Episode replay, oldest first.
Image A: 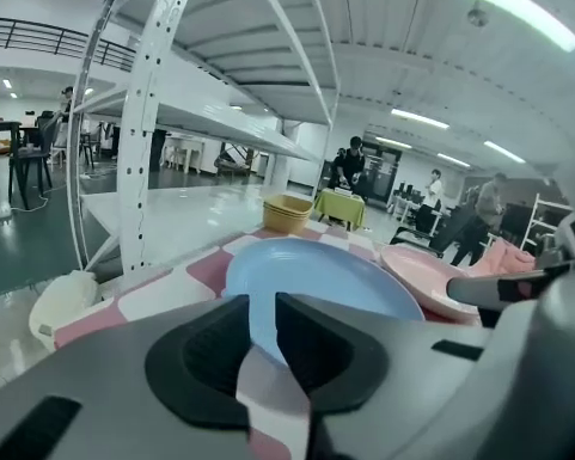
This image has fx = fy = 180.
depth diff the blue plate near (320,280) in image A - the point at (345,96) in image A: -331 cm.
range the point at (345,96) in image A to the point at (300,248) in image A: 480 cm.
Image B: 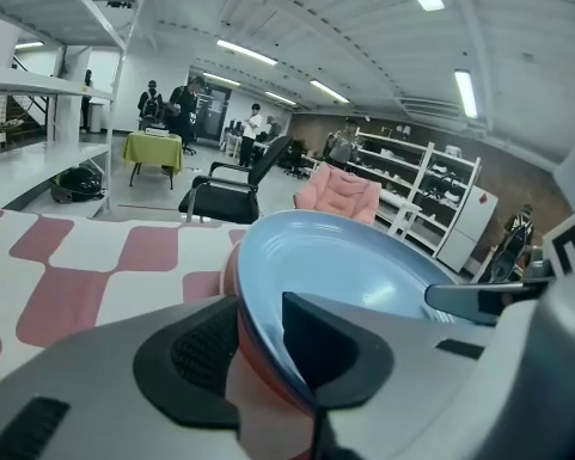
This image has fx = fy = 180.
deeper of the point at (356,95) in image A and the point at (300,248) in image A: The point at (356,95) in image A.
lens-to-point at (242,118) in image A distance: 41 cm.
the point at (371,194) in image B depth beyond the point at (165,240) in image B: 135 cm.
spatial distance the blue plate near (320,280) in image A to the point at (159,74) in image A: 41 cm.
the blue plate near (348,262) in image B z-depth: 20 cm.
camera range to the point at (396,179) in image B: 363 cm.
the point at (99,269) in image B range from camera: 12 cm.
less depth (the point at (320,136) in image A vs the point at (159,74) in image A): The point at (159,74) in image A.
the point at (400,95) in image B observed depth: 297 cm.
